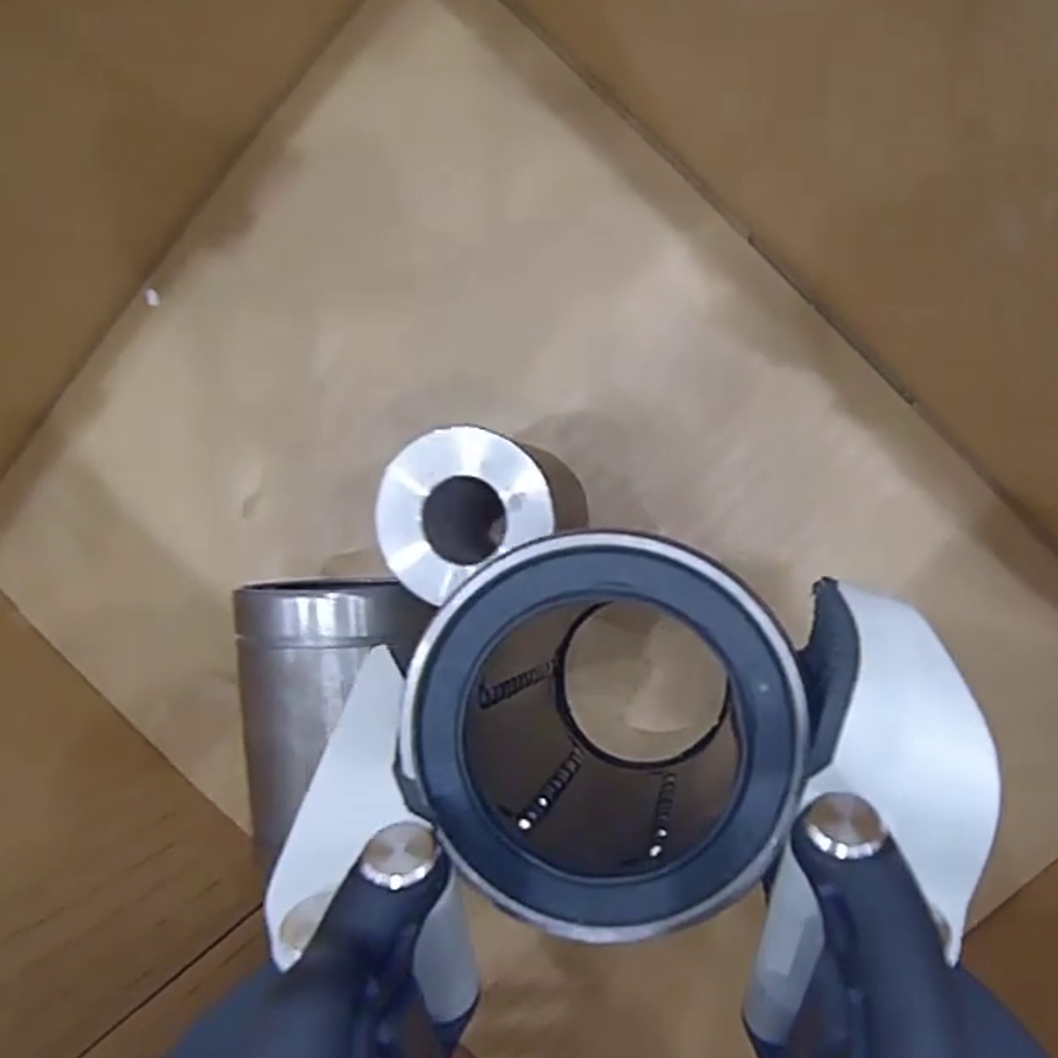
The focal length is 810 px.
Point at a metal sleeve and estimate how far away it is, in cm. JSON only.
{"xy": [609, 875], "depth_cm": 9.5}
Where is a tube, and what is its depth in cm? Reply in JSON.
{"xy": [305, 706], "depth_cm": 17.4}
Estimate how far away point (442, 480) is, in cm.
16.4
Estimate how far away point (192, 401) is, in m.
0.218
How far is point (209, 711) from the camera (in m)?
0.231
